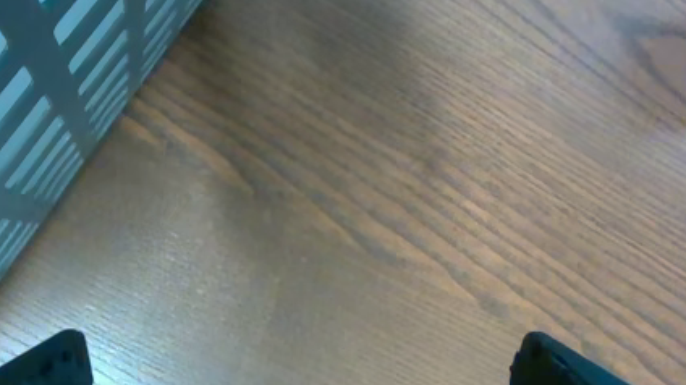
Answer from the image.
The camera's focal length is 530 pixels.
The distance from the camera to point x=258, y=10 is 33.8 centimetres.
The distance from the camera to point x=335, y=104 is 34.4 centimetres.
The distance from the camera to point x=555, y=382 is 8.2 centimetres.
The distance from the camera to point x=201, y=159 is 31.3 centimetres.
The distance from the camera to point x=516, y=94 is 38.6 centimetres.
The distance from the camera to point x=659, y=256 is 40.0 centimetres.
